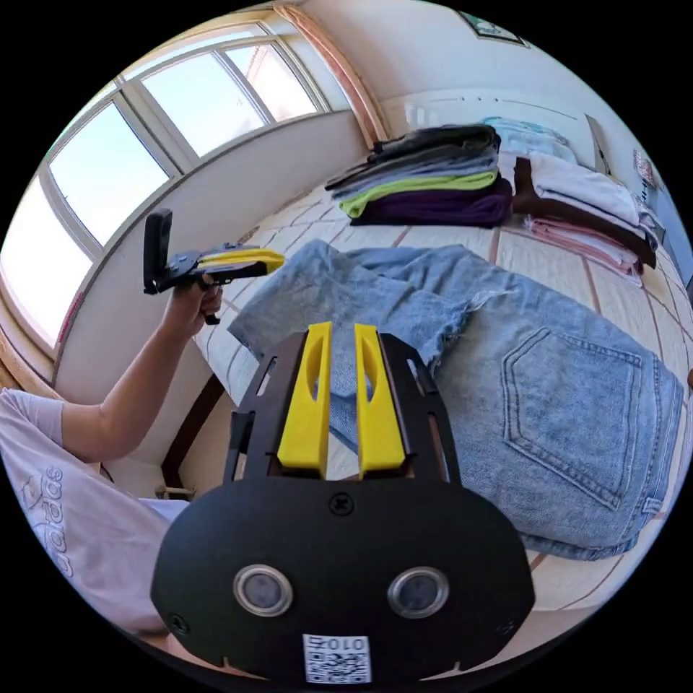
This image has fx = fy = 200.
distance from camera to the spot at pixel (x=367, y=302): 0.277 m.
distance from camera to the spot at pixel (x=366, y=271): 0.304 m.
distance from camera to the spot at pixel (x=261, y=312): 0.317 m.
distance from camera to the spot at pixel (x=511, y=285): 0.210 m.
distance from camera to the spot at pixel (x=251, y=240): 0.839 m.
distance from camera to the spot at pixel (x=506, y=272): 0.220 m.
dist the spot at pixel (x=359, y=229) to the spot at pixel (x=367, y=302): 0.323 m.
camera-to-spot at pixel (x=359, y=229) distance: 0.478 m.
